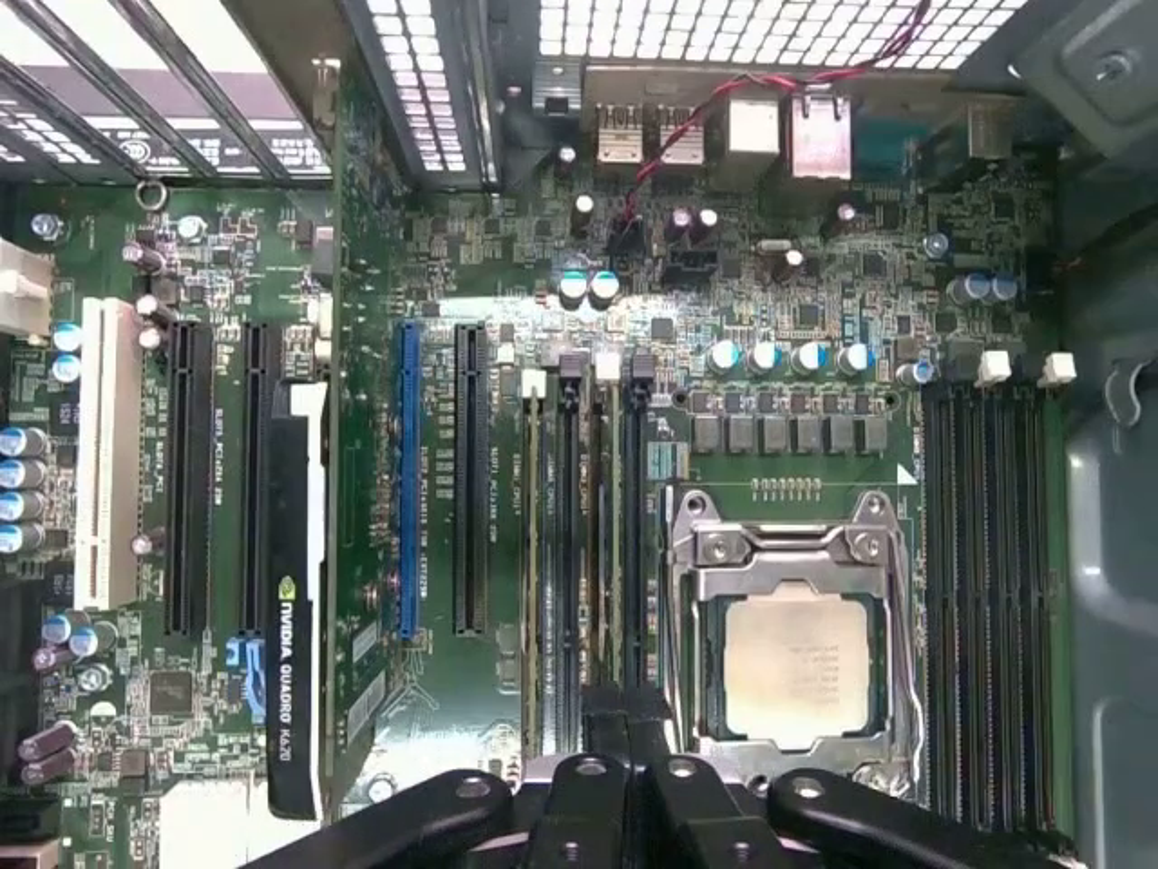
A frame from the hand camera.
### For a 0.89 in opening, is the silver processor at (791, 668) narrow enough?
No

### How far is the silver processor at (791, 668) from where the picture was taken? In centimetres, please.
It's 20.9 cm away.

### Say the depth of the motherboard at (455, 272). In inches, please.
Approximately 8.5 in.

